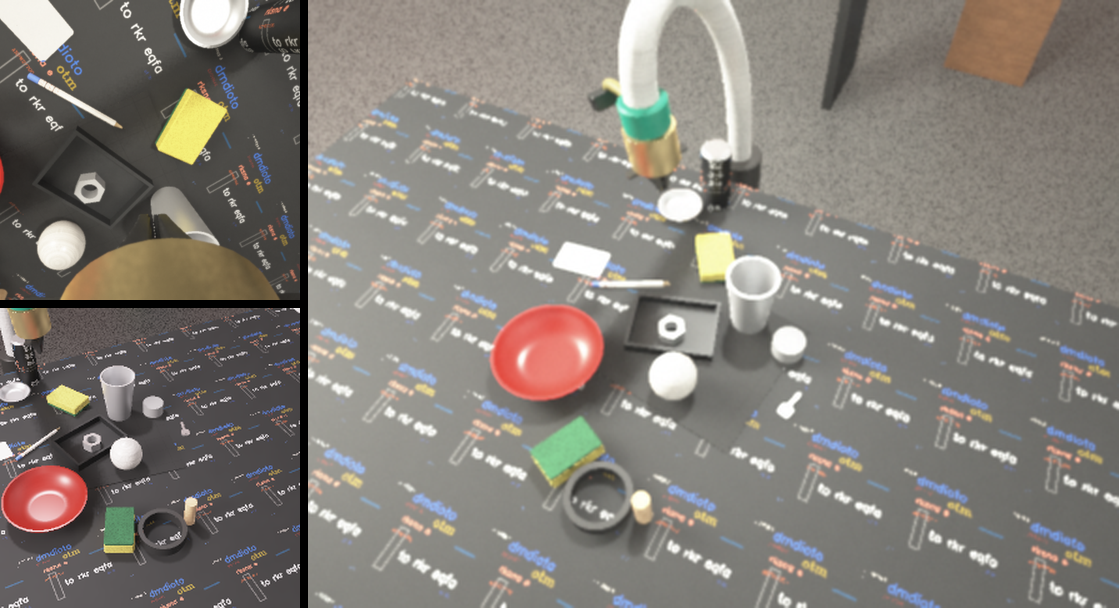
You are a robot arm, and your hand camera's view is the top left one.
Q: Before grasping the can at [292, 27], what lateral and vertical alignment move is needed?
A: right: 0.131 meters / up: 0.113 meters
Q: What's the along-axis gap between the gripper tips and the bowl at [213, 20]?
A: 0.208 meters
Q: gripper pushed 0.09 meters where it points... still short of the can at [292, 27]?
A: yes
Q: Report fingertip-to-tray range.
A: 0.224 meters
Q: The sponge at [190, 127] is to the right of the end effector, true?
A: yes
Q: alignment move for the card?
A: left: 0.125 meters / up: 0.126 meters
